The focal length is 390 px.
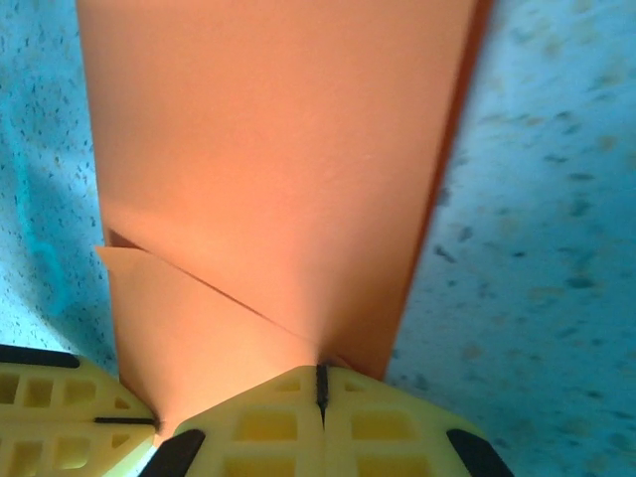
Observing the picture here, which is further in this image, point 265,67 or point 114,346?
point 114,346

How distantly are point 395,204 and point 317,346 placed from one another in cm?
4.0

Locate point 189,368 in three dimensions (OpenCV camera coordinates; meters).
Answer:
(-0.042, 0.041, 0.125)

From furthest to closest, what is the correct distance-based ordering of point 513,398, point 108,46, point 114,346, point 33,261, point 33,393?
1. point 33,261
2. point 114,346
3. point 33,393
4. point 108,46
5. point 513,398

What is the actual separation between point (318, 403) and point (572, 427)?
0.04 m

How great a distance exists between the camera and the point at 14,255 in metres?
0.18

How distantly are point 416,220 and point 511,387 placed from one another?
1.37 inches

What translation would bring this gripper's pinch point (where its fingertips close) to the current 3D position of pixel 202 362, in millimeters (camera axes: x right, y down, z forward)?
(-38, 2, 27)

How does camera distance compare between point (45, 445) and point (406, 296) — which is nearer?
point (406, 296)

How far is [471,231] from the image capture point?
66mm

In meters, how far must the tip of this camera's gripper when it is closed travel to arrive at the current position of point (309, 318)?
0.02

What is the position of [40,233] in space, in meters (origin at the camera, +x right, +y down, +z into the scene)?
(-0.115, -0.004, 0.159)

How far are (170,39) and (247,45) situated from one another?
0.02 m

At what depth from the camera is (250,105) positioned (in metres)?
0.08

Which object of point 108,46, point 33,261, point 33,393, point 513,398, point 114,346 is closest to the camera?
point 513,398

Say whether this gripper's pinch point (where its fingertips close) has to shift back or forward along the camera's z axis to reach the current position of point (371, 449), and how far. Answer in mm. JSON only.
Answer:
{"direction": "back", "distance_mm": 35}

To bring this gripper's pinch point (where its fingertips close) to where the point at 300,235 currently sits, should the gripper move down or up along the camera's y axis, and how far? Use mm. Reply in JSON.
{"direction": "up", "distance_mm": 36}

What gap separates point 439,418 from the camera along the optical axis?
2.56 inches

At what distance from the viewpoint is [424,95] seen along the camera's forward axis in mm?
64

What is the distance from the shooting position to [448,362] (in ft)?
0.25

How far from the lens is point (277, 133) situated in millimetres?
81

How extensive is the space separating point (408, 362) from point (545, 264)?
33mm

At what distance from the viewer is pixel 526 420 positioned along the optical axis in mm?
70

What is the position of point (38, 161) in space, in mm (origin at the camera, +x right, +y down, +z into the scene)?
(-104, -30, 142)

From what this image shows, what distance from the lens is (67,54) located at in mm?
114

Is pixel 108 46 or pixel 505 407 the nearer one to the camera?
pixel 505 407
